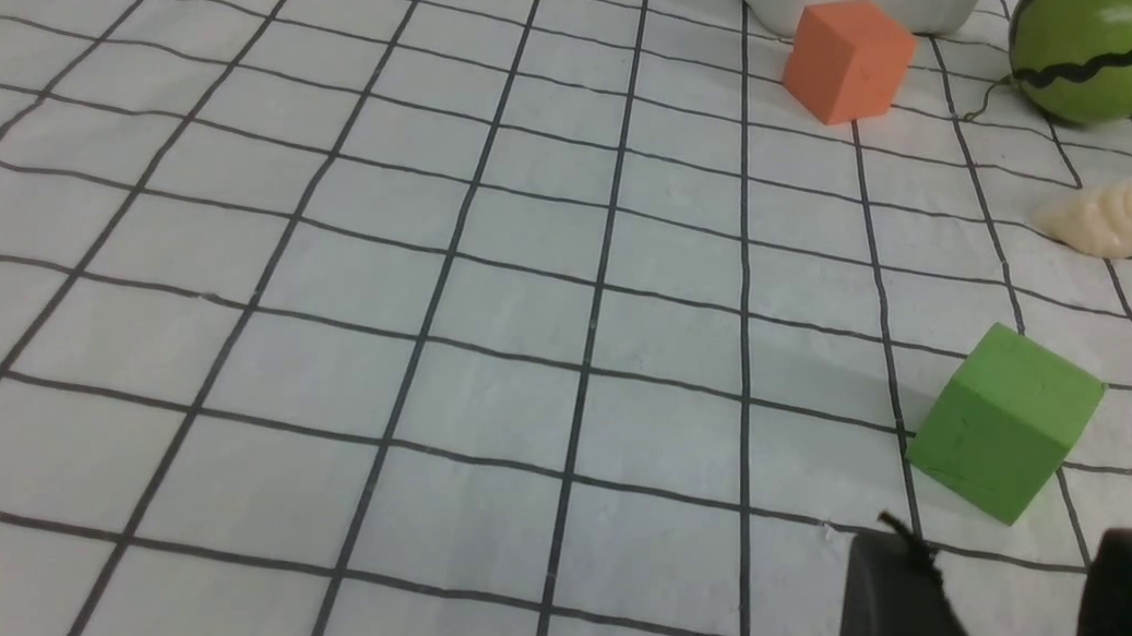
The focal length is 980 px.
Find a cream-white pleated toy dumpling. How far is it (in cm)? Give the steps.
Pixel: (1107, 217)
Edges: (1093, 190), (1109, 258)
Apparent size = √((1109 - 1093)² + (258 - 190)²) = 70 px
True size ≈ 2.7 cm
Distance = focal length × true size / apparent size = 980 × 2.7 / 70 = 37.8 cm
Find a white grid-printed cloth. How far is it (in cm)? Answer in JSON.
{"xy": [447, 332], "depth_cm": 29.0}
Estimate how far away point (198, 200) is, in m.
0.310
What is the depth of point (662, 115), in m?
0.399
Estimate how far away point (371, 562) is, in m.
0.233
